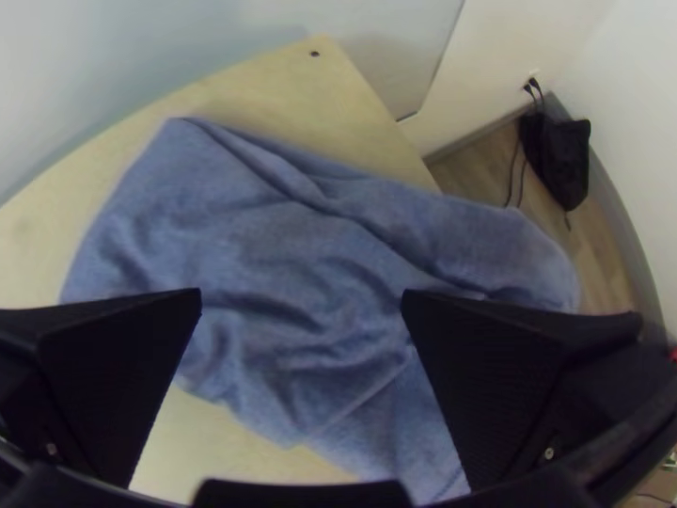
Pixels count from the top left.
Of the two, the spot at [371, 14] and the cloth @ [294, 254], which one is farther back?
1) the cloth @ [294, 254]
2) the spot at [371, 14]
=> 2
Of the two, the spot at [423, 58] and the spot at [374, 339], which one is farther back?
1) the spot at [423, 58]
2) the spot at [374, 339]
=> 1
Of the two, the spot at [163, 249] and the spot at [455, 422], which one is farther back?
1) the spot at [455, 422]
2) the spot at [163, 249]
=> 2
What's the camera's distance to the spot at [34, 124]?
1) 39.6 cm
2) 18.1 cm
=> 2
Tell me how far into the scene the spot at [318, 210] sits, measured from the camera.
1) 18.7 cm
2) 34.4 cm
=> 1
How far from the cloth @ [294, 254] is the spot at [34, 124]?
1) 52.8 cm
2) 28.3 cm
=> 2
